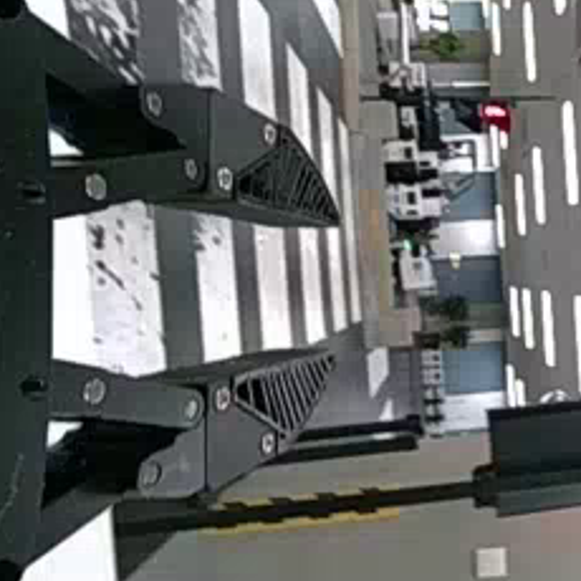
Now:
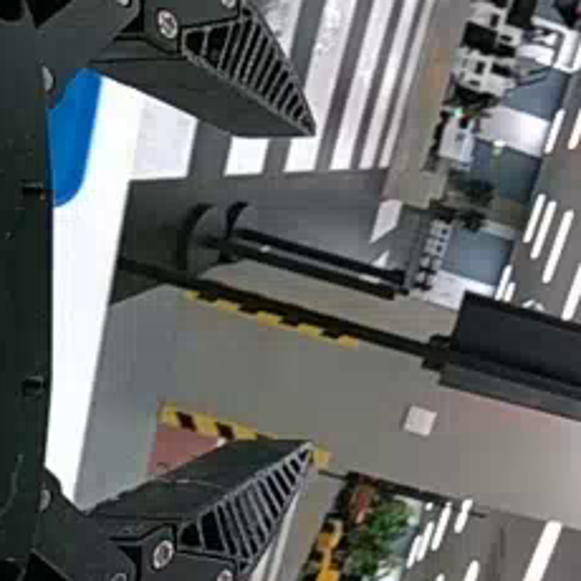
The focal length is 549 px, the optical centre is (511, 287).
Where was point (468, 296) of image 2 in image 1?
[491, 415]
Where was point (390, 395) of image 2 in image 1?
[451, 549]
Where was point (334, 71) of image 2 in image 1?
[280, 253]
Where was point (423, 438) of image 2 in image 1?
[501, 579]
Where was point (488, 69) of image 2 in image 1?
[419, 196]
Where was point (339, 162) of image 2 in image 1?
[315, 334]
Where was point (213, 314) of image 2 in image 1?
[238, 540]
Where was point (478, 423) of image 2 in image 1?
[550, 539]
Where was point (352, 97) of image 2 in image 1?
[305, 271]
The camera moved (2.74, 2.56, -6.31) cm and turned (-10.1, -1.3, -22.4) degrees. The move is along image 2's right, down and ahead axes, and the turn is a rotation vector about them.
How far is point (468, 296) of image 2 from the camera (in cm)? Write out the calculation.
Match in image 1: (491, 415)
Lens distortion: small
Without the rotation = (491, 415) rotated by (10.1, 1.3, 22.4) degrees = (476, 304)
Shift in x = 476 - 468 = 8 px, too small to triangulate
Depth by eye ≈ 176.0 cm
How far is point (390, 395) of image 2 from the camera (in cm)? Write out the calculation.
Match in image 1: (451, 549)
Lens distortion: small
Without the rotation = (451, 549) rotated by (10.1, 1.3, 22.4) degrees = (395, 403)
Shift in y = 403 - 395 = 8 px, too small to triangulate
Depth by eye ≈ 240.5 cm
